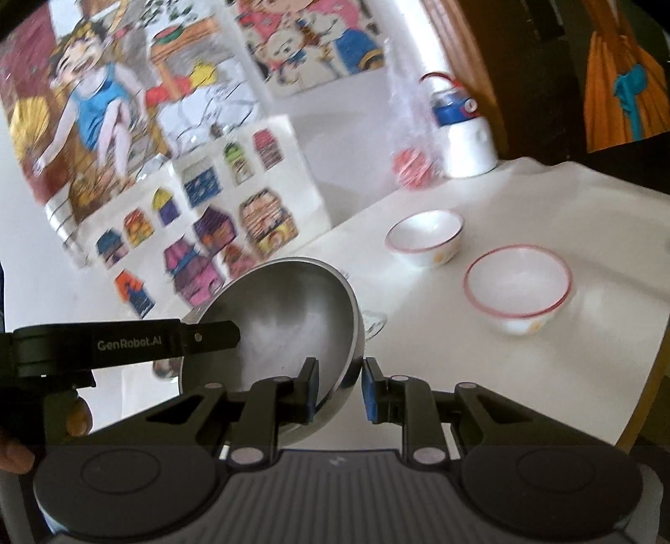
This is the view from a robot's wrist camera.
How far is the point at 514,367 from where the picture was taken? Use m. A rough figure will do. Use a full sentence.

The point at 514,367 lies at roughly 0.20 m from the camera.

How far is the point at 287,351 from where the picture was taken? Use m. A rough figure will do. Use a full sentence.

The point at 287,351 lies at roughly 0.19 m from the camera.

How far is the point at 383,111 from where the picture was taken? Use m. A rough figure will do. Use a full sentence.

The point at 383,111 lies at roughly 0.52 m from the camera.

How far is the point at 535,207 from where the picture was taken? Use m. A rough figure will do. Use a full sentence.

The point at 535,207 lies at roughly 0.34 m from the camera.

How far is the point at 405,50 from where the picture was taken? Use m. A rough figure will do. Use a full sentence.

The point at 405,50 lies at roughly 0.49 m from the camera.

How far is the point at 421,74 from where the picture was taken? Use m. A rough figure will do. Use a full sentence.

The point at 421,74 lies at roughly 0.52 m from the camera.

